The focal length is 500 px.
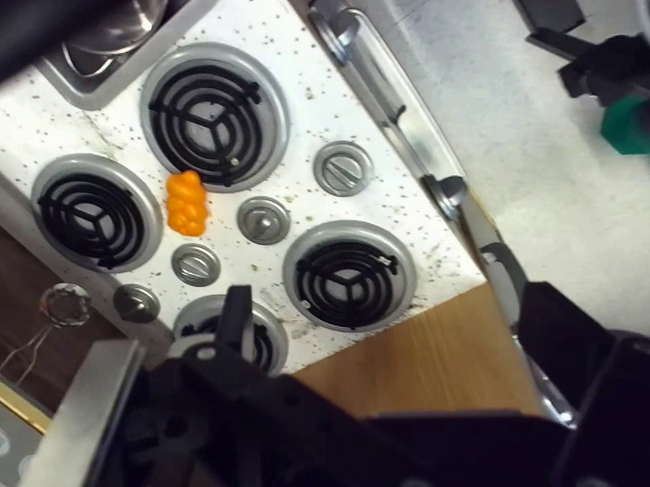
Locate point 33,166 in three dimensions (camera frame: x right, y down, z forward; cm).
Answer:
(-28.8, -7.7, 47.9)

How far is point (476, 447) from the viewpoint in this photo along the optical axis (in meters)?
0.087

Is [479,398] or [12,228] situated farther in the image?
[12,228]

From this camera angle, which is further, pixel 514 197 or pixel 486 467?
pixel 514 197

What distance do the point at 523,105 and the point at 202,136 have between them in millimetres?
681

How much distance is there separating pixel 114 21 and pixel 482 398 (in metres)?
0.435

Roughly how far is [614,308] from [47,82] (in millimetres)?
1161

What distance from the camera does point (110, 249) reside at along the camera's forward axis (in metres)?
0.507

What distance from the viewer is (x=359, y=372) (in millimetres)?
518

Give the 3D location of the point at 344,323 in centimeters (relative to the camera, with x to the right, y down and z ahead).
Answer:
(2.0, 8.4, 52.3)

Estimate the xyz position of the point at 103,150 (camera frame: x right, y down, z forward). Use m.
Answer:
(-0.212, -0.089, 0.466)

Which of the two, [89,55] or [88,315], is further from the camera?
[88,315]

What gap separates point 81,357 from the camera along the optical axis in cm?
53.0

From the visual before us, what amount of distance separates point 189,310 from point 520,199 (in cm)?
72.6

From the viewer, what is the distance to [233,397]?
0.094m

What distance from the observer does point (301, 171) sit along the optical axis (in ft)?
1.493

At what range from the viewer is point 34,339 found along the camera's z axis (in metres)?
0.498

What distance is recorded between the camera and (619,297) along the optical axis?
1111 mm

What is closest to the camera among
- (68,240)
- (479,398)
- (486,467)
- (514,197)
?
(486,467)

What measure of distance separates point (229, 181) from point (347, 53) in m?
0.154

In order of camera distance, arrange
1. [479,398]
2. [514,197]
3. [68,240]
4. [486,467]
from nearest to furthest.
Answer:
[486,467] < [479,398] < [68,240] < [514,197]

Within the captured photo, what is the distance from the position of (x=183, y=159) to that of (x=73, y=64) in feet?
0.407

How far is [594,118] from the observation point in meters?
0.914
